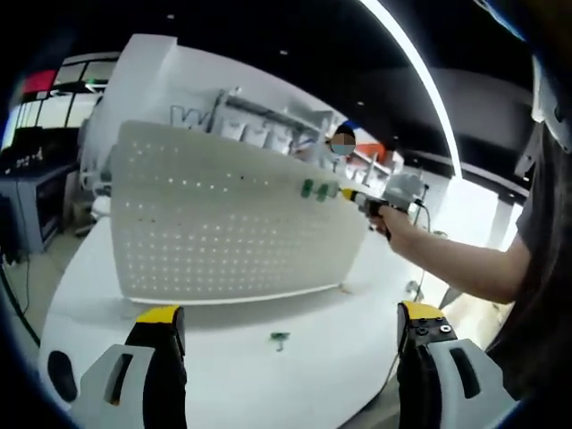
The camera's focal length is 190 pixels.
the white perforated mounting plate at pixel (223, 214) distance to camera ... 34.8 cm.
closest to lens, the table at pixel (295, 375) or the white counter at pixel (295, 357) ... The table.
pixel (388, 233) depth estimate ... 35.4 cm.
